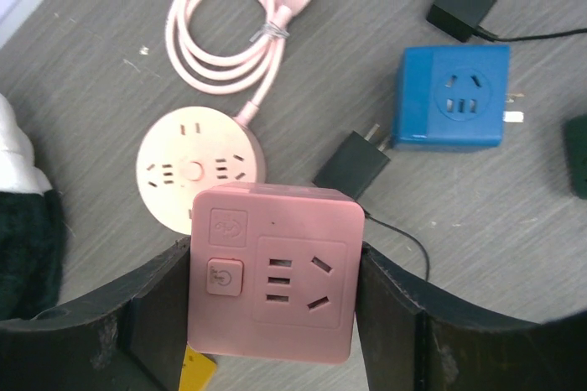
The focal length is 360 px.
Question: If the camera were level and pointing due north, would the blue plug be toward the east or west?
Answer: east

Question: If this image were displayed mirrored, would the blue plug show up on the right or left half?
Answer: left

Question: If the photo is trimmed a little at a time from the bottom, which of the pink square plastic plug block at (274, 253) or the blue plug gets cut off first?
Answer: the pink square plastic plug block

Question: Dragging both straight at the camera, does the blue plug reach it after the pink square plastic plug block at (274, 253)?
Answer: yes

